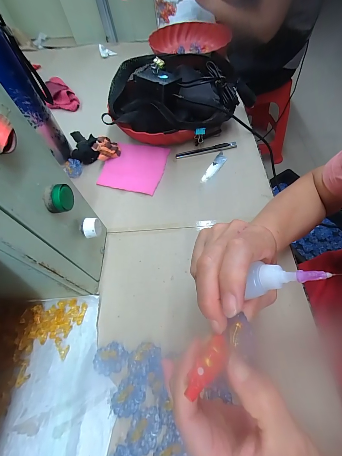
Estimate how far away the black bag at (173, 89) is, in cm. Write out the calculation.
Edges: (108, 98), (237, 94)
True span ≈ 26.9 cm
Span in the image = √((237 − 108)² + (98 − 94)²) = 129 px
Focal length ≈ 230 px
Distance = focal length × true span ÷ span in the image = 230 × 26.9 ÷ 129 = 48.0 cm
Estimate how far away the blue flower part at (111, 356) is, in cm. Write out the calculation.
Edges: (94, 358), (127, 358)
True span ≈ 3.9 cm
Span in the image = 127 − 94 = 33 px
Distance = focal length × true span ÷ span in the image = 230 × 3.9 ÷ 33 = 27.2 cm
